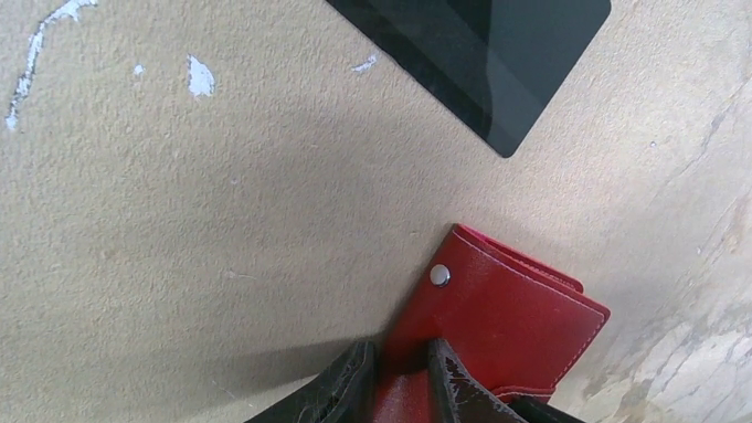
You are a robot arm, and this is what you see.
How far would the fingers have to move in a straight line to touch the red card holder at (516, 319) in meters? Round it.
0.04

